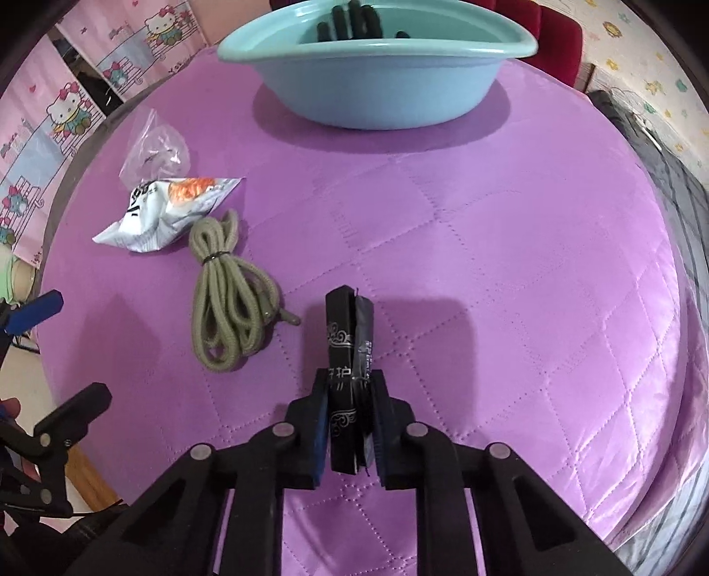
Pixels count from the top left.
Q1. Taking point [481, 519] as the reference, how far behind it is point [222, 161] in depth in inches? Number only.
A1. 5.7

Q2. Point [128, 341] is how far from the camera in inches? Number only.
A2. 6.5

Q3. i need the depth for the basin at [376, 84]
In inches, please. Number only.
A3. 4.8

